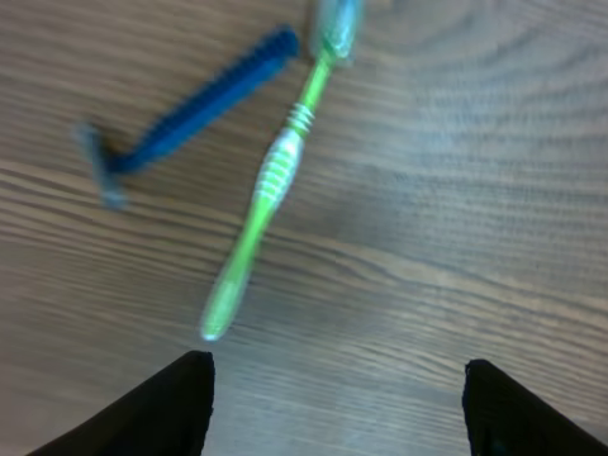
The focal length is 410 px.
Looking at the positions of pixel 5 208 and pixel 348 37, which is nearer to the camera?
pixel 348 37

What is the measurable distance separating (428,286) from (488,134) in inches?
3.28

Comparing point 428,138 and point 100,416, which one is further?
point 428,138

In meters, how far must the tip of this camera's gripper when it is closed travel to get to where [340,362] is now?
0.139

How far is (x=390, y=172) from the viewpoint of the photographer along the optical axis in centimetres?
20.4

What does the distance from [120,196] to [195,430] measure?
15.7cm

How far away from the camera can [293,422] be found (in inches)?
9.31

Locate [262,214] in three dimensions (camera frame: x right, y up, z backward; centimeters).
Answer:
(-2.0, 0.7, -21.0)

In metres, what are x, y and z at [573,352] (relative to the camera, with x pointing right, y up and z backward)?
(0.150, -0.070, -0.216)

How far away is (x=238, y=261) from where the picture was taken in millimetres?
218

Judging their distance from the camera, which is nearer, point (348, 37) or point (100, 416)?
point (100, 416)

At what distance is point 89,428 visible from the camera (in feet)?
0.203

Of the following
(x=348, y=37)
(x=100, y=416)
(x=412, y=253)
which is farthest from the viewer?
(x=412, y=253)

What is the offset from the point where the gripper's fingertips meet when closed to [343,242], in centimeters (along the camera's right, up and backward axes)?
(1.4, 2.7, -11.8)

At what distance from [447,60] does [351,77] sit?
0.047 metres

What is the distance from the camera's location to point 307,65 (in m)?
0.197

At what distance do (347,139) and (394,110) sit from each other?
27 mm

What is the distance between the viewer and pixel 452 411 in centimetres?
22.9

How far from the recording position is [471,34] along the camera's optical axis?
188 millimetres

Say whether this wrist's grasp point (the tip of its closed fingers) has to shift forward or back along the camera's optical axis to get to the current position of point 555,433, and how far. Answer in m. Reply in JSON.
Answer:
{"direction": "back", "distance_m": 0.038}

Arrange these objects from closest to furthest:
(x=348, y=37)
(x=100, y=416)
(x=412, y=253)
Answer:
(x=100, y=416) < (x=348, y=37) < (x=412, y=253)

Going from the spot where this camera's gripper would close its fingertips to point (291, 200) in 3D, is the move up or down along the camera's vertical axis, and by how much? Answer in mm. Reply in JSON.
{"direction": "up", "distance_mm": 48}

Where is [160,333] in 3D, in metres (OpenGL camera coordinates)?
(-0.078, -0.058, -0.231)

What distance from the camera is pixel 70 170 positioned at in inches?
8.52

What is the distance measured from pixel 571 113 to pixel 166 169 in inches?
8.00

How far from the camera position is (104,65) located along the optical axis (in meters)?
0.205

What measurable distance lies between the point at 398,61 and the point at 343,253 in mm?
99
